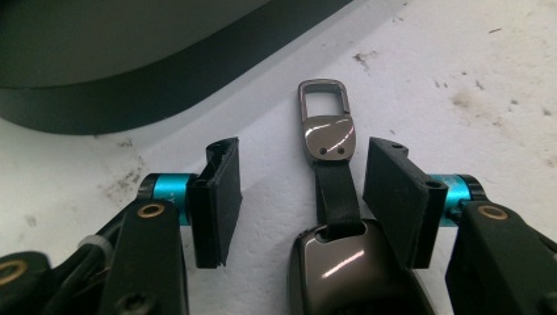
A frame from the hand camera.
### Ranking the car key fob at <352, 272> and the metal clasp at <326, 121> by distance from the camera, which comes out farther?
The metal clasp.

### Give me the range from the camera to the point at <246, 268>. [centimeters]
Approx. 9.6 cm.

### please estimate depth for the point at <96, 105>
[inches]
Approx. 4.1 in.

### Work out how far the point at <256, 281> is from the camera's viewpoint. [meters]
Approx. 0.094 m.

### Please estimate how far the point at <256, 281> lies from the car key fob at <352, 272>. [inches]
Approx. 1.4 in.

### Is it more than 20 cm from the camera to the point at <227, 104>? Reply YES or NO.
NO.

